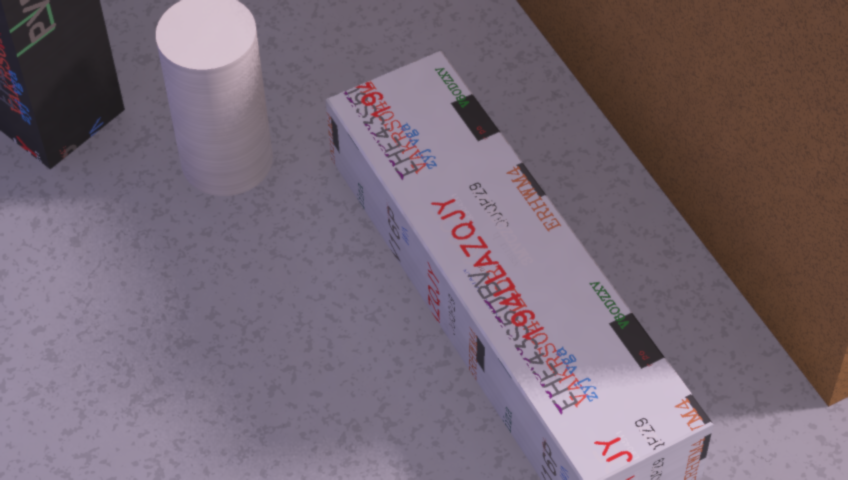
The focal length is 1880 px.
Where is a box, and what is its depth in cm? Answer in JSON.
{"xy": [512, 283], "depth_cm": 62.2}
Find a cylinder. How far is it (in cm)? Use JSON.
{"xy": [216, 94], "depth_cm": 64.3}
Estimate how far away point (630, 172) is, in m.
0.693
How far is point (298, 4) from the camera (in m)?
0.744
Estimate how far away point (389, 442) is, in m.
0.629
